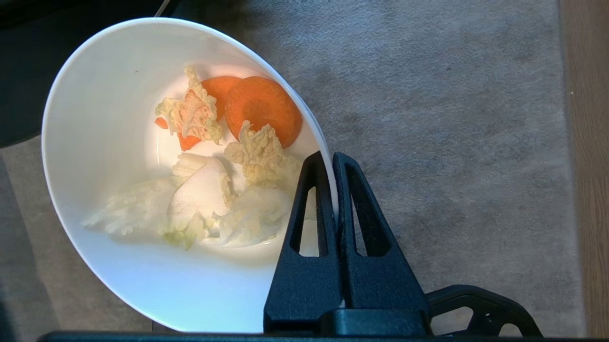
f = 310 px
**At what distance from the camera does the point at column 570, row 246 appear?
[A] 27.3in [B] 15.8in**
A

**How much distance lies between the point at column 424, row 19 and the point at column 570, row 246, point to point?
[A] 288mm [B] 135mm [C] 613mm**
C

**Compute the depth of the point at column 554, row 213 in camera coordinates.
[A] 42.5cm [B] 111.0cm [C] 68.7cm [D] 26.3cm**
C

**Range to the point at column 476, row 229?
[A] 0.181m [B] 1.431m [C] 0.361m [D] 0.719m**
D

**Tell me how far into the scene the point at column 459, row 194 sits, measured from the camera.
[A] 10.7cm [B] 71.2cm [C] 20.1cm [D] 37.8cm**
B

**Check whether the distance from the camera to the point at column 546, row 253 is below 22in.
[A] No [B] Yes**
A

